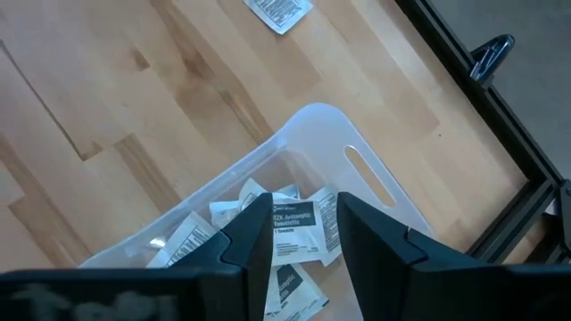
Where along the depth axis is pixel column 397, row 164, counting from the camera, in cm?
29.5 centimeters
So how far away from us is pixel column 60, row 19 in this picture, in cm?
24.6 centimeters
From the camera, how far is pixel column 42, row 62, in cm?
23.6 centimeters
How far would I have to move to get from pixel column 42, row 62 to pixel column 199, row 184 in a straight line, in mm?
161 millimeters
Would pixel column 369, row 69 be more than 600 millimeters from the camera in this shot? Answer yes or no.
no
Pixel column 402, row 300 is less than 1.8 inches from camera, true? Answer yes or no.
no
